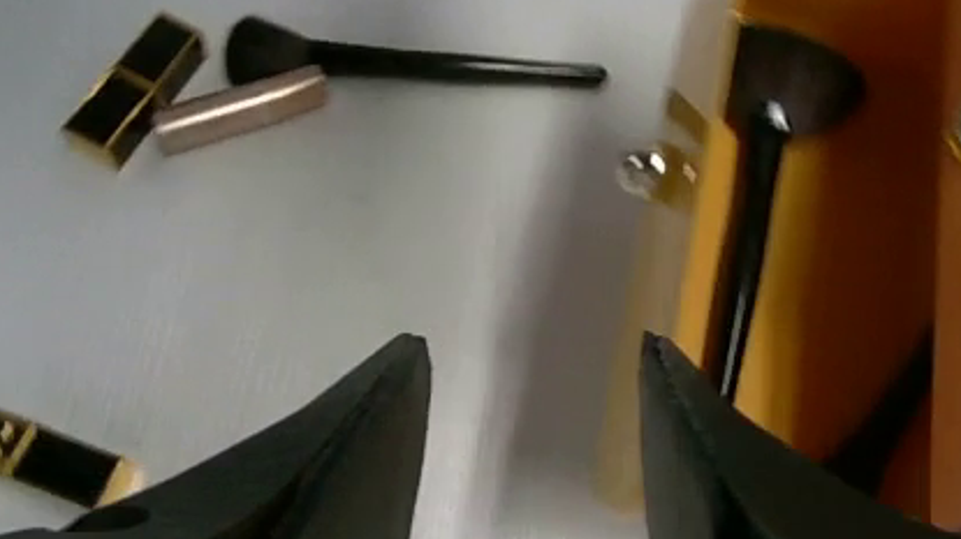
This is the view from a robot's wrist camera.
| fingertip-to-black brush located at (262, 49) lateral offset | 14.5 centimetres left. |
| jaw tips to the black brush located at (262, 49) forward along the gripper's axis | 27.3 centimetres. |
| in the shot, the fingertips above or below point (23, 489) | Above. |
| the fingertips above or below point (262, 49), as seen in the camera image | Below. |
